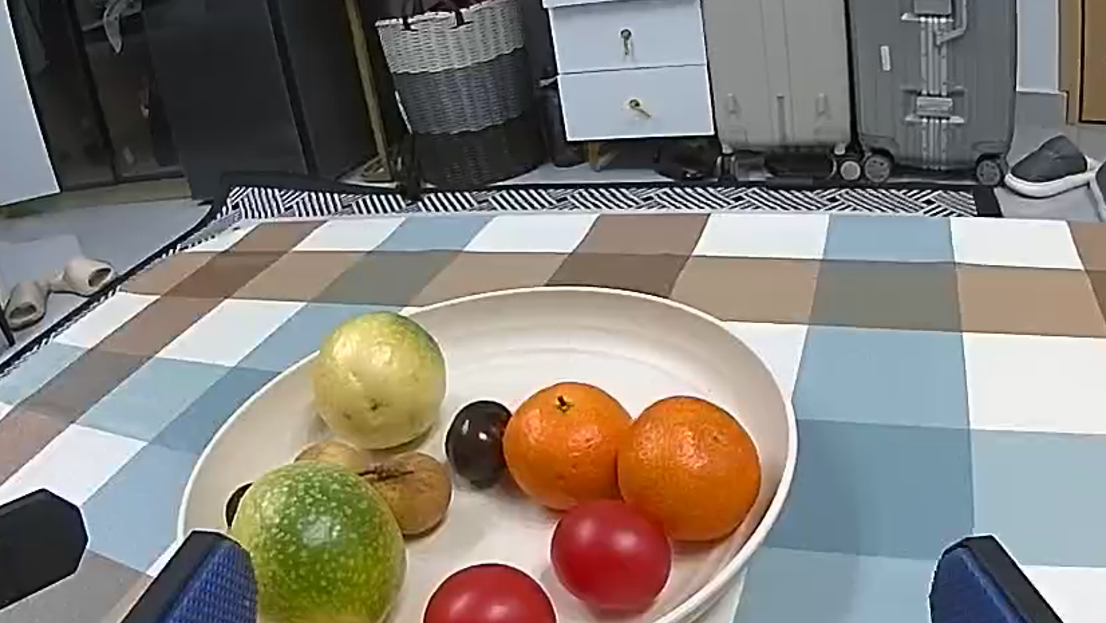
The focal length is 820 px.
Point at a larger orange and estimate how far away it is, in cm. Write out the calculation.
Pixel: (567, 429)
Edges: (552, 508), (575, 383)
Apparent size = sqrt((575 - 552)**2 + (508 - 383)**2) = 127 px
True size ~ 3.8 cm
Depth = focal length * true size / apparent size = 820 * 3.8 / 127 = 24.5 cm
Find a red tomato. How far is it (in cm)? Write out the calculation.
Pixel: (611, 555)
Edges: (561, 519), (660, 591)
Apparent size = sqrt((660 - 561)**2 + (591 - 519)**2) = 122 px
True size ~ 3.1 cm
Depth = focal length * true size / apparent size = 820 * 3.1 / 122 = 20.8 cm
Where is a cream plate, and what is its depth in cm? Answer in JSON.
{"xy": [506, 343], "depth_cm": 33.0}
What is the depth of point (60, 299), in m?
2.096
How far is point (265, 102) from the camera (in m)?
2.397
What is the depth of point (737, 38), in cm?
185.9
